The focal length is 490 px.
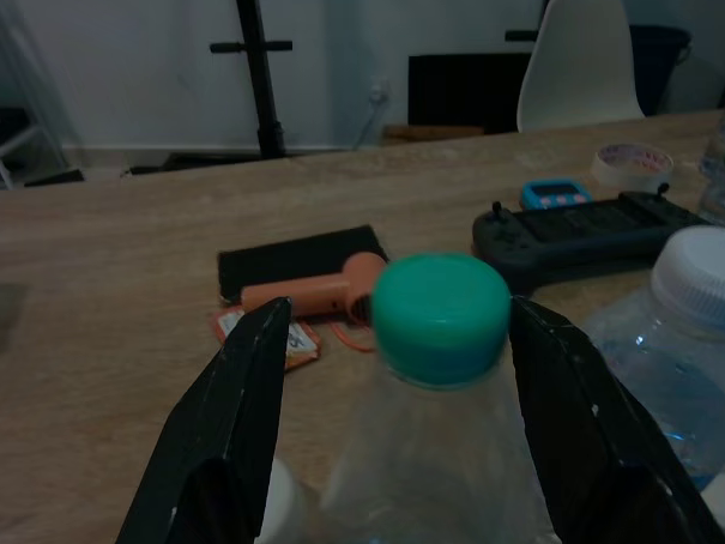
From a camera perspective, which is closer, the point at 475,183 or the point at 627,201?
the point at 627,201

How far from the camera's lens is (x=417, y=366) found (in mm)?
91

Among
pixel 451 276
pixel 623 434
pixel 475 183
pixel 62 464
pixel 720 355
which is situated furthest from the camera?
pixel 475 183

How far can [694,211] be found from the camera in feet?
1.594

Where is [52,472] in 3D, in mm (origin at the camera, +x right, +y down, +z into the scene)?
(-196, 127, 313)

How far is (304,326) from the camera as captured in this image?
39.2 cm

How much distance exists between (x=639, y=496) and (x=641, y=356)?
3.64 inches

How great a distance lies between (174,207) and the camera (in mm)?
553

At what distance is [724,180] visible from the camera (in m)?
0.428

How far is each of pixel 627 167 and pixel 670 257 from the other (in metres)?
0.485

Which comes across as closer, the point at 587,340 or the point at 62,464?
the point at 587,340

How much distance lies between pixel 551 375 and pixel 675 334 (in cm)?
7.6

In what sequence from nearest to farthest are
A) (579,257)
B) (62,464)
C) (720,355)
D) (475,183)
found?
(720,355) → (62,464) → (579,257) → (475,183)

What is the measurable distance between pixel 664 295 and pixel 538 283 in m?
0.282

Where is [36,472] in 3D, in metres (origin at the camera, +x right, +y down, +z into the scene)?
(-0.206, 0.127, 0.313)

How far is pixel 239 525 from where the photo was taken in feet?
0.241

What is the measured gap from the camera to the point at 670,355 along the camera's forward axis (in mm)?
139

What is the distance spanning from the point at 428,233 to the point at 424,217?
28mm

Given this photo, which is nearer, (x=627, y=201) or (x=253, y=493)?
(x=253, y=493)

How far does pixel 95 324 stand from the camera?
1.363ft

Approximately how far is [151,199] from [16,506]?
0.355 metres

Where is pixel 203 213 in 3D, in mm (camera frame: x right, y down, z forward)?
(-175, -64, 540)

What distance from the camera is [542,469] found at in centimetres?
8.6
